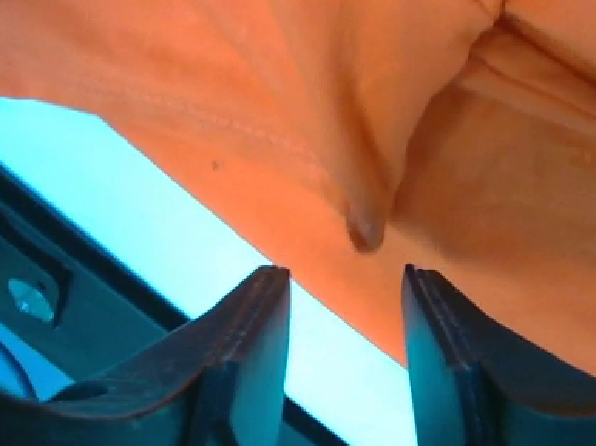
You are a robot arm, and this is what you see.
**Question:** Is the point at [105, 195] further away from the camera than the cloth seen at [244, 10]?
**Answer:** yes

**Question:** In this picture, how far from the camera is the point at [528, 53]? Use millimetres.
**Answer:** about 118 mm

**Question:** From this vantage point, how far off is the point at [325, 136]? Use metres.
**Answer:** about 0.139 m

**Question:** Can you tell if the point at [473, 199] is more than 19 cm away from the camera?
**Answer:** no

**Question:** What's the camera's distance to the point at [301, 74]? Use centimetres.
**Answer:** about 13.3 cm

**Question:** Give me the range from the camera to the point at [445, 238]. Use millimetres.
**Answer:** about 155 mm

